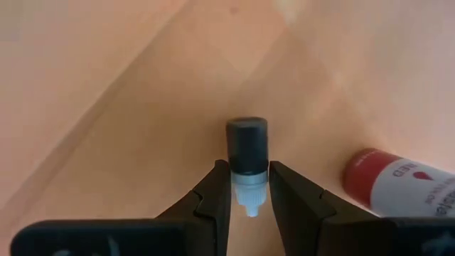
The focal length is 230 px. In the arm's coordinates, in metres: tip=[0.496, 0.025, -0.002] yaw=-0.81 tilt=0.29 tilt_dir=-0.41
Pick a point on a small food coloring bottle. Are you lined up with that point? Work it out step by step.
Small food coloring bottle: pixel (247, 160)
Spot straight below the gripper: (251, 169)
Gap right in the picture ≈ -0.005 m
Gap up in the picture ≈ 0.009 m
Picture right, in the arm's axes = (cos(yaw), sin(yaw)) = (cos(-0.81), sin(-0.81)) = (0.689, -0.724)
Picture up, in the arm's axes = (-sin(yaw), cos(yaw)) = (0.724, 0.689)
Move = gap right × picture right + gap up × picture up = -0.005 × (0.689, -0.724) + 0.009 × (0.724, 0.689) = (0.003, 0.010) m
Goal = tip + move = (0.496, 0.025) + (0.003, 0.010) = (0.499, 0.035) m
Distance to move = √(0.003² + 0.010²) = 0.010 m
Lined up (within 0.02 m)? 0.010 < 0.02, so yes
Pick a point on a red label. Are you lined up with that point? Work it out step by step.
Red label: pixel (398, 186)
Spot straight below the gripper: (251, 169)
Gap right in the picture ≈ 0.063 m
Gap up in the picture ≈ -0.006 m
Picture right, in the arm's axes = (cos(yaw), sin(yaw)) = (cos(-0.81), sin(-0.81)) = (0.689, -0.724)
Picture up, in the arm's axes = (-sin(yaw), cos(yaw)) = (0.724, 0.689)
Move = gap right × picture right + gap up × picture up = 0.063 × (0.689, -0.724) + (-0.006) × (0.724, 0.689) = (0.039, -0.050) m
Goal = tip + move = (0.496, 0.025) + (0.039, -0.050) = (0.535, -0.025) m
Distance to move = √(0.039² + (-0.050)²) = 0.063 m
Lined up (within 0.02 m)? 0.063 ≥ 0.02, so no
